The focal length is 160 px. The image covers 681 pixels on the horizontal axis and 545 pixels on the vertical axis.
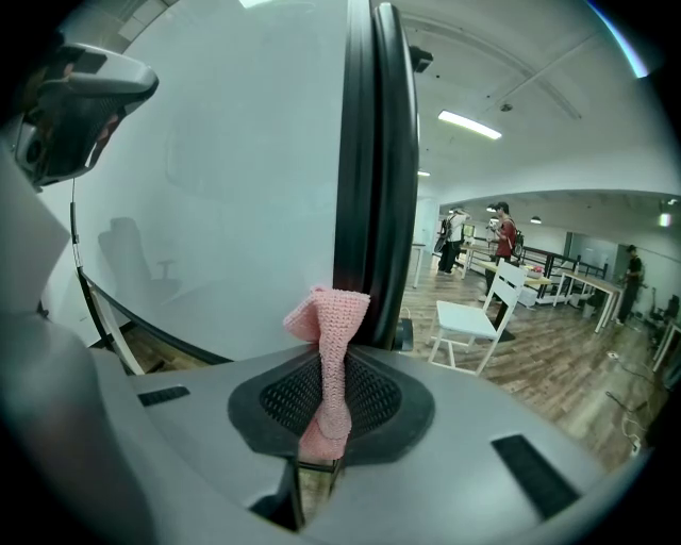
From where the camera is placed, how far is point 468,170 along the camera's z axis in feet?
11.167

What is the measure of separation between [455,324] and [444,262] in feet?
10.194

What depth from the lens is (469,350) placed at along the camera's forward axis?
1124 millimetres

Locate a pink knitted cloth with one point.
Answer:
[329,319]

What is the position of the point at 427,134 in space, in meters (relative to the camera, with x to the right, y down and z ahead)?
(2.168, -3.216, 2.945)

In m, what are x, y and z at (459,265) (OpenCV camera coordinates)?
(3.483, -0.044, 3.984)

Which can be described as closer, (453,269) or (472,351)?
(472,351)

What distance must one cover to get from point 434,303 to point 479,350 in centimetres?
95.1

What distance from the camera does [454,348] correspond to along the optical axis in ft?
3.819

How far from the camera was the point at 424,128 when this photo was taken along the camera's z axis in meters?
2.744

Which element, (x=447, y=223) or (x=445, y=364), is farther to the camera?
(x=447, y=223)

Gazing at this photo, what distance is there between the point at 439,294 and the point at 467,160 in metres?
4.107

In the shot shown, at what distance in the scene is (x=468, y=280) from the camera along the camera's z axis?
2.968 meters

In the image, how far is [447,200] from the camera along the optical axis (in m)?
4.117

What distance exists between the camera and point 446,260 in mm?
3349

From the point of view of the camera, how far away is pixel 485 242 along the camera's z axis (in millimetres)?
3460

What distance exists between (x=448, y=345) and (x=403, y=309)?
74.6 centimetres

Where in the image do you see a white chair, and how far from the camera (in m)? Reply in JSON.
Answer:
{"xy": [469, 319], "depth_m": 0.926}

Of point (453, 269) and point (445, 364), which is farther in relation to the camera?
point (453, 269)
